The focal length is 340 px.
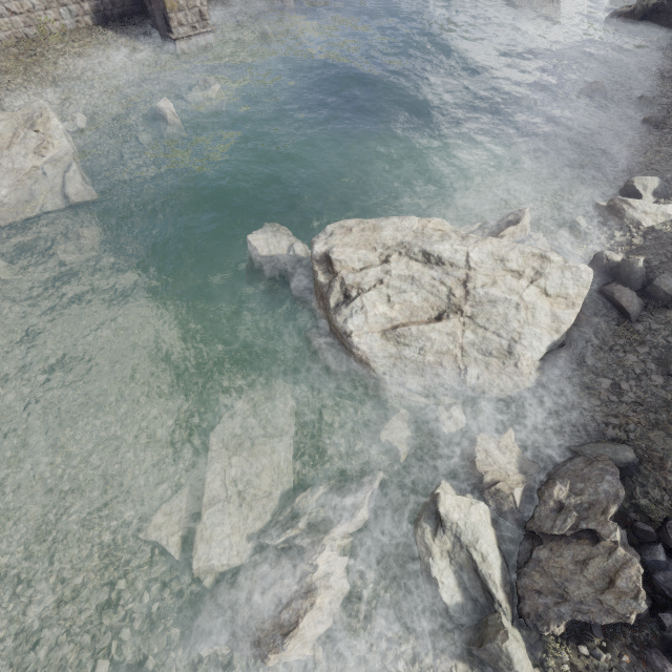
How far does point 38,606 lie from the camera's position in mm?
7043

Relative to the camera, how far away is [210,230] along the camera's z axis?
41.0 feet

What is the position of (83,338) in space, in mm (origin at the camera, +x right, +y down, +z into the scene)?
(-7615, 79, 10133)

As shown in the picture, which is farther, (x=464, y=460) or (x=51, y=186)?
(x=51, y=186)

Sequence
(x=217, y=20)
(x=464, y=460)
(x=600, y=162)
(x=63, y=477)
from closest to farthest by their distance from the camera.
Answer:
(x=464, y=460), (x=63, y=477), (x=600, y=162), (x=217, y=20)

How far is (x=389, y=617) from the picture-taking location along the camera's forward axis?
6.45 metres

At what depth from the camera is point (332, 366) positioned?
9.19 metres

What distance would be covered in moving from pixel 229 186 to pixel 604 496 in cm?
1491

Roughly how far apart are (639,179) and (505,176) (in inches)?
174

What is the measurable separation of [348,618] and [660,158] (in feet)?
59.5

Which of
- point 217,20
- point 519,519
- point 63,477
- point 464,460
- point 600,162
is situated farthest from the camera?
point 217,20

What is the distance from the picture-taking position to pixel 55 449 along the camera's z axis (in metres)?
8.65

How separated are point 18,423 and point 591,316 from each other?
15.7 m

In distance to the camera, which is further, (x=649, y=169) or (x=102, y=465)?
(x=649, y=169)

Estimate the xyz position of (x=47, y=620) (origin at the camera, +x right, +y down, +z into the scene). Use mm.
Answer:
(-5941, 5854, 6926)

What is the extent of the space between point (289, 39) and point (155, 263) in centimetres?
1592

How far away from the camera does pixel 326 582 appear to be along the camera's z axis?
6.41 metres

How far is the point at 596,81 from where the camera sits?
51.5 ft

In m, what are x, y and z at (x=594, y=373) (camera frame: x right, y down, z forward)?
(6.49, 0.93, 8.42)

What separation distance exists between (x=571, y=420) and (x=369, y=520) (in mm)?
5274

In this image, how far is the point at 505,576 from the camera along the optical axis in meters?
6.20

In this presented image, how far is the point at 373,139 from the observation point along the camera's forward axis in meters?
15.9

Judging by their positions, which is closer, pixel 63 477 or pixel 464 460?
pixel 464 460
